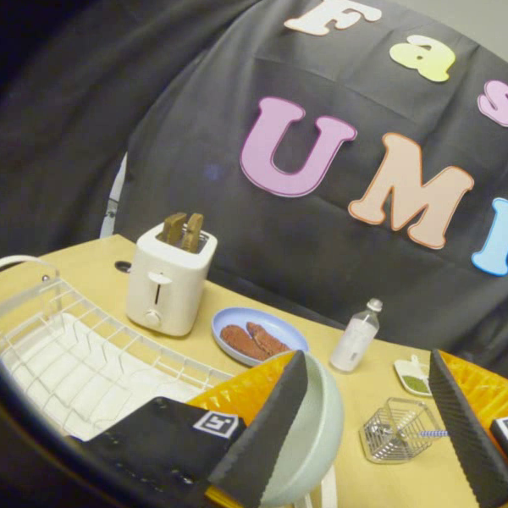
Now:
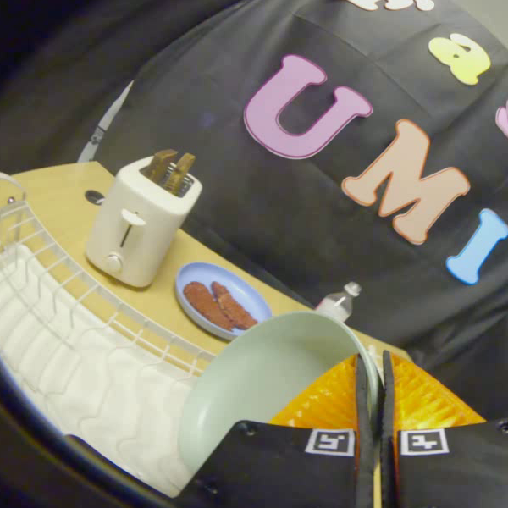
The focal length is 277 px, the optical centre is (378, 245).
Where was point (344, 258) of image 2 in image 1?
[370, 278]
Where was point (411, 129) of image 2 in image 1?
[399, 140]
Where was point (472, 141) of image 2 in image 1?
[463, 136]
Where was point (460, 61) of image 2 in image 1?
[425, 61]
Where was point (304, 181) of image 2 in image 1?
[313, 215]
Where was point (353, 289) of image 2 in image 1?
[375, 305]
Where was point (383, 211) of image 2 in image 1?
[396, 225]
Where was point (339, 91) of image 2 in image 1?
[320, 121]
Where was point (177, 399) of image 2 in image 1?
hidden
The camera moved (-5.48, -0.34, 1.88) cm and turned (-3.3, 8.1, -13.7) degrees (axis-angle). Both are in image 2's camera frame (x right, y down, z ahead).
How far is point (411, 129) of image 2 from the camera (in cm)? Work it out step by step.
Same point in image 1: (399, 140)
Lens distortion: too large to triangulate
Estimated depth ≈ 75.7 cm
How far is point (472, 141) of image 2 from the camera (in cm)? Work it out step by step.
Same point in image 1: (463, 136)
Lens distortion: too large to triangulate
Estimated depth ≈ 83.5 cm
